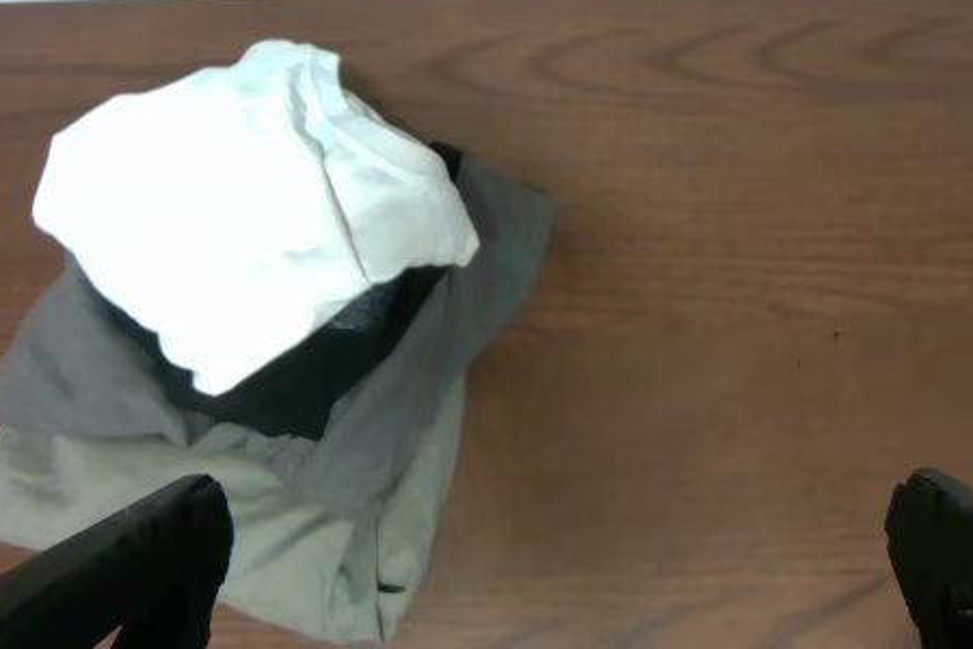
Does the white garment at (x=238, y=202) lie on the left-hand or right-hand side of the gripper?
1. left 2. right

1. left

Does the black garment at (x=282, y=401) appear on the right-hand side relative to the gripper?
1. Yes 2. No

2. No

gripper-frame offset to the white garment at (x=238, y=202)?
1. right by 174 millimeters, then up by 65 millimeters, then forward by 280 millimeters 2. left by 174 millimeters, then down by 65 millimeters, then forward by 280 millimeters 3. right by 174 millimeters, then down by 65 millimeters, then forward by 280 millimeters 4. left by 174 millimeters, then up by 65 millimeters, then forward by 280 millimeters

2. left by 174 millimeters, then down by 65 millimeters, then forward by 280 millimeters

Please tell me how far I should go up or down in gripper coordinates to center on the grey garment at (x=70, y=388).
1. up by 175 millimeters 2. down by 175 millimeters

2. down by 175 millimeters

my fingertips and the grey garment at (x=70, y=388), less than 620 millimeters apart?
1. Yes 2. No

1. Yes

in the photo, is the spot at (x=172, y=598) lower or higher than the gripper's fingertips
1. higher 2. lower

2. lower

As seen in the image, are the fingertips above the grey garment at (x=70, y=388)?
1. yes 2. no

2. no

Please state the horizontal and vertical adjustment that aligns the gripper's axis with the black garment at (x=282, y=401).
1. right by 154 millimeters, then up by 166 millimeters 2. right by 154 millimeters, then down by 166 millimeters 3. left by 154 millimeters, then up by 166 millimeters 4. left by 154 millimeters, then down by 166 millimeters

4. left by 154 millimeters, then down by 166 millimeters

